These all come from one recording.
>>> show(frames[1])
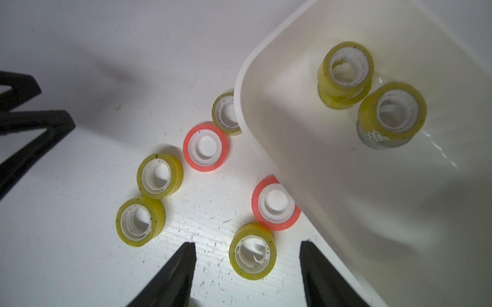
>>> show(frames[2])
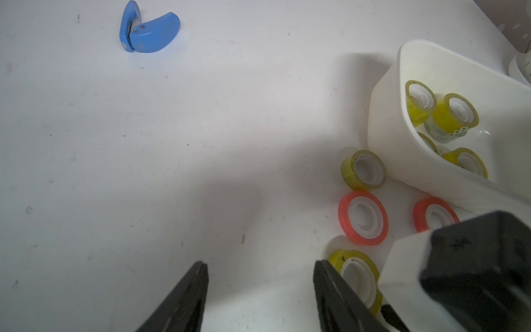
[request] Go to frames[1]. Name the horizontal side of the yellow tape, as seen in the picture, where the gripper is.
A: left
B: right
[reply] B: right
